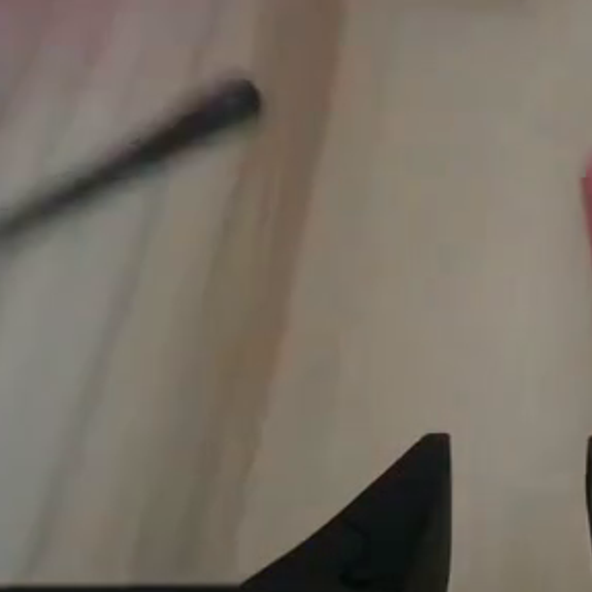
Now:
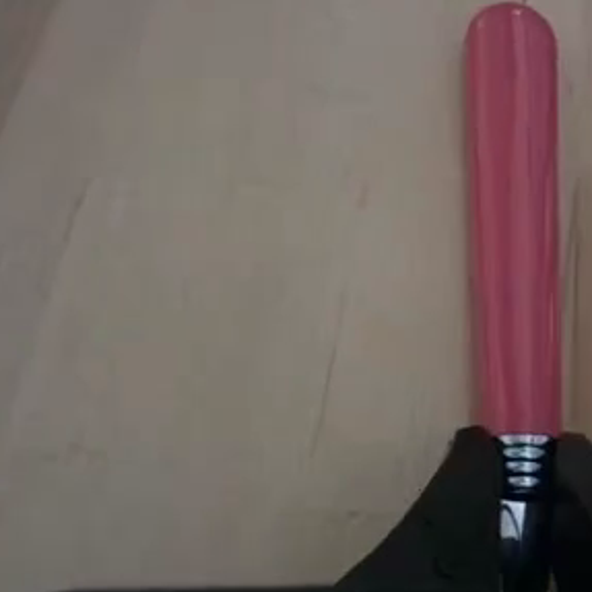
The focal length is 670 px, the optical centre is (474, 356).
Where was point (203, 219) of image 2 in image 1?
[441, 360]
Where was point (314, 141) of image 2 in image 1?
[498, 307]
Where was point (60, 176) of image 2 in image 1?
[359, 341]
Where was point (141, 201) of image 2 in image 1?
[405, 352]
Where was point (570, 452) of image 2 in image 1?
on the gripper
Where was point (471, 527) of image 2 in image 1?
on the gripper
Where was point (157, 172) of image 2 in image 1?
[412, 334]
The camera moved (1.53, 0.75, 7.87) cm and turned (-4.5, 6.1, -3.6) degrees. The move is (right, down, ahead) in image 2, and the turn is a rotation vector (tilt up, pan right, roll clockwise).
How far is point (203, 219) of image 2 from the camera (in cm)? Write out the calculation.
In image 1: (441, 360)
Lens distortion: small
With the camera's turn undone = (441, 360) rotated by (4.5, -6.1, 3.6) degrees = (370, 303)
Disparity in x = 370 - 203 = 167 px
Pixels from centre = 370 - 474 = -104 px
Depth = (focal length · move right - pixels from centre · move ahead) / disparity = (670 · 1.53 - (-104) · 7.87) / 167 = (1025.1 - (-818.48)) / 167 = 1843.58 / 167 = 11.0 cm
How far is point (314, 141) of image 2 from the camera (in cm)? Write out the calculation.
In image 1: (498, 307)
Lens distortion: small
With the camera's turn undone = (498, 307) rotated by (4.5, -6.1, 3.6) degrees = (431, 253)
Disparity in x = 431 - 314 = 117 px
Pixels from centre = 431 - 474 = -43 px
Depth = (focal length · move right - pixels from centre · move ahead) / disparity = (670 · 1.53 - (-43) · 7.87) / 117 = (1025.1 - (-338.41)) / 117 = 1363.51 / 117 = 11.7 cm
